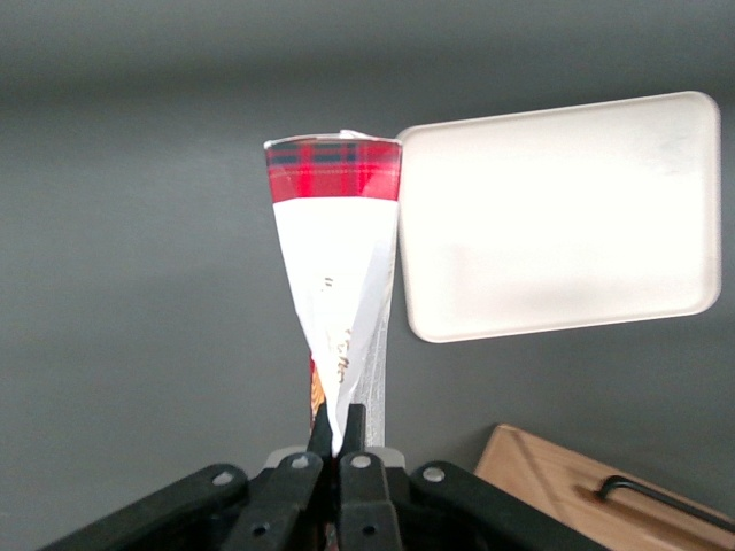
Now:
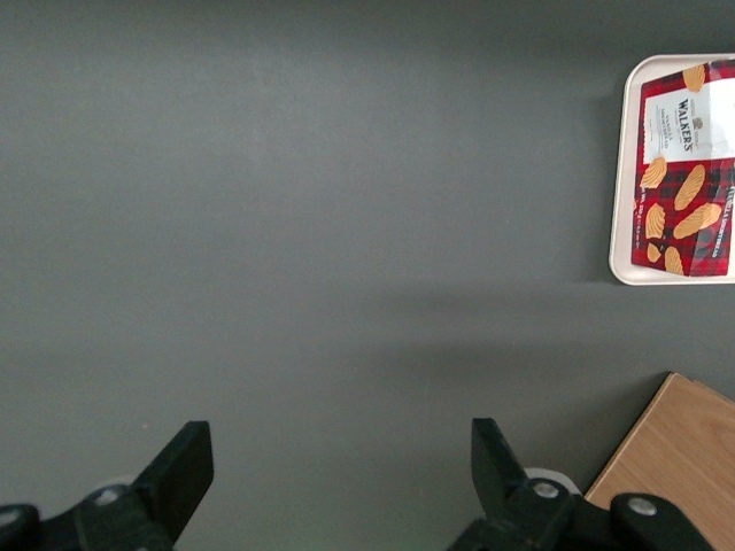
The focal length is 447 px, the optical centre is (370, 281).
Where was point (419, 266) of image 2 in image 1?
[233, 342]
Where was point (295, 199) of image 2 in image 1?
[110, 290]
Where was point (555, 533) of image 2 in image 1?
on the gripper
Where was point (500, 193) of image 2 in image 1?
hidden
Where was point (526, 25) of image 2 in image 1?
[291, 112]
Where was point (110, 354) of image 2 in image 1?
out of view
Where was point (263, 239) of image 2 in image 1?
[87, 329]
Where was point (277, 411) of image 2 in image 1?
[125, 488]
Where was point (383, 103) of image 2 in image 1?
[173, 197]
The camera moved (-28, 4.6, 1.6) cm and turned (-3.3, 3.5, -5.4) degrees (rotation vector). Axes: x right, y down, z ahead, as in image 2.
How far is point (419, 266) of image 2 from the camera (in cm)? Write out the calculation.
Match in image 1: (233, 342)
Lens distortion: small
With the camera's turn undone = (233, 342) rotated by (3.3, -3.5, 5.4) degrees = (199, 302)
Parallax in x = 199 - 419 = -220 px
Pixels from centre = 199 - 370 = -171 px
Depth = (focal length * move right - pixels from centre * move ahead) / parallax = (447 * (-28) - (-171) * 1.6) / (-220) = (-12516 - (-273.6)) / (-220) = -12242.4 / (-220) = 55.6 cm
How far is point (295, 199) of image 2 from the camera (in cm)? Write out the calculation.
Match in image 1: (110, 290)
Lens distortion: small
With the camera's turn undone = (110, 290) rotated by (3.3, -3.5, 5.4) degrees = (73, 237)
Parallax in x = 73 - 295 = -222 px
Pixels from centre = 73 - 370 = -297 px
Depth = (focal length * move right - pixels from centre * move ahead) / parallax = (447 * (-28) - (-297) * 1.6) / (-222) = (-12516 - (-475.2)) / (-222) = -12040.8 / (-222) = 54.2 cm
